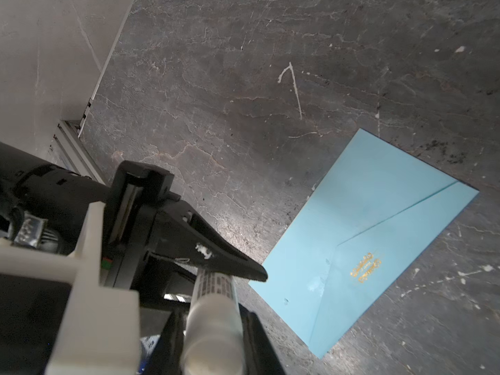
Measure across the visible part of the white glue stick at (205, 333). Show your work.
Real size ≈ 1.9 cm
Opposite edges: (185, 333), (242, 333)
Size in the image = 242 − 185 = 57 px
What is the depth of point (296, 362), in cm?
28.0
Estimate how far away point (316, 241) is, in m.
0.269
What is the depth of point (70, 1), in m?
0.452
